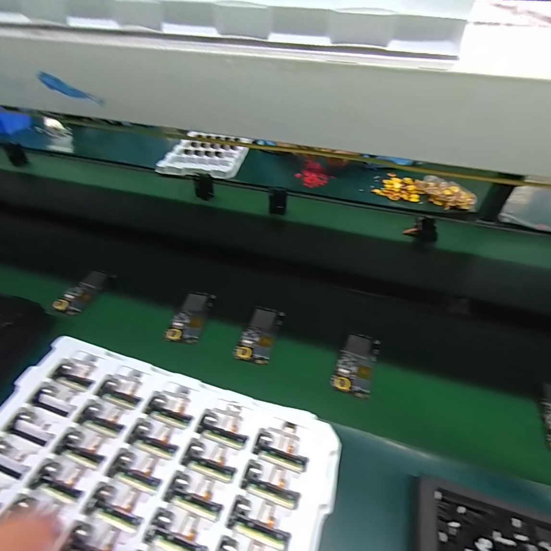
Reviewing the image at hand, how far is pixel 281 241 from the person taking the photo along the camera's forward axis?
0.972 metres

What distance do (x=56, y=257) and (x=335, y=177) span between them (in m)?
0.954

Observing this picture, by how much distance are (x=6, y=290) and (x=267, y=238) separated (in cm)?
71.6

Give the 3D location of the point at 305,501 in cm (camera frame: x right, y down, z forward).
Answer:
(3.3, 24.9, 36.0)

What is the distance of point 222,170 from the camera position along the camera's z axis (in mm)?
1007

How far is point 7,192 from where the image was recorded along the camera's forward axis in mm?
1074

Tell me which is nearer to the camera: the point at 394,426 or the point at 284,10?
the point at 284,10

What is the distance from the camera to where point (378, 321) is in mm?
677

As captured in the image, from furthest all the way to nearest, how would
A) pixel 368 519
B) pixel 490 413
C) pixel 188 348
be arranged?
1. pixel 188 348
2. pixel 490 413
3. pixel 368 519

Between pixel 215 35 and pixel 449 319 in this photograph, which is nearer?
pixel 215 35

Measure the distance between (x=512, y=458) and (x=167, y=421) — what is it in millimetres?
531

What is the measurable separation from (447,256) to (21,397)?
969mm

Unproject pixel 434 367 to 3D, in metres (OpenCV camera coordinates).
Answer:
(0.302, 0.174, 0.619)

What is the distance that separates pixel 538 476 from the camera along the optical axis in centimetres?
48.9

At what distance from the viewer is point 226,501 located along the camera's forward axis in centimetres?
35.9

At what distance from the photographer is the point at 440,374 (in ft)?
2.002

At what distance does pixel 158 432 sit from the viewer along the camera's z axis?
422 mm

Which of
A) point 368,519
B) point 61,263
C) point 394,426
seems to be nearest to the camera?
point 368,519

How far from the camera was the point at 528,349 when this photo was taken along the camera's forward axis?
54.7 cm

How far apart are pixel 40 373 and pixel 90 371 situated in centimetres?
6.7

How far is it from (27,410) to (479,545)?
56.7cm

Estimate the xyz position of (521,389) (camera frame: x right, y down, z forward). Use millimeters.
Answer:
(402, 186, 533)

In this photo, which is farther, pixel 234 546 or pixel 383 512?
pixel 383 512
